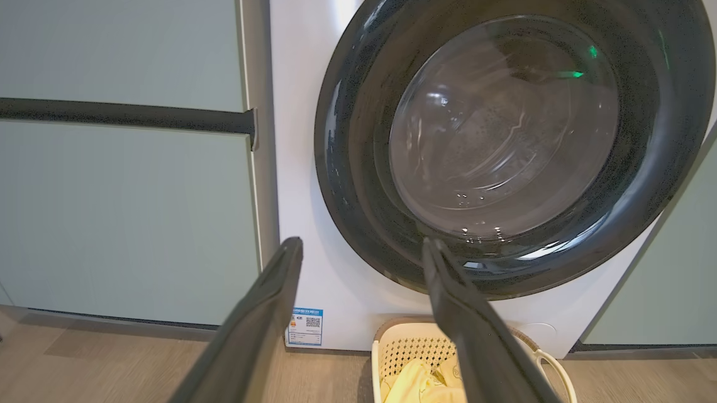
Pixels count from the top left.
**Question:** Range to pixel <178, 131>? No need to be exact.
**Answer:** 0.40 m

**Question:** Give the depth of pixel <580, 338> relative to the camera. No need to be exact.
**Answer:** 0.60 m

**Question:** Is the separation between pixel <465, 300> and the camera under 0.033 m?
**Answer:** No

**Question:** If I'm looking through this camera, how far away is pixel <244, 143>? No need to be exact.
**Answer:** 0.41 m

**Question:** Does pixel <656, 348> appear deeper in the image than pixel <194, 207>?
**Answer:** Yes

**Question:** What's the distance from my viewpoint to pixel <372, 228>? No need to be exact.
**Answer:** 0.44 m

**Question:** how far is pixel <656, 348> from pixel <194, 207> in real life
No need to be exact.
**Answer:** 0.96 m

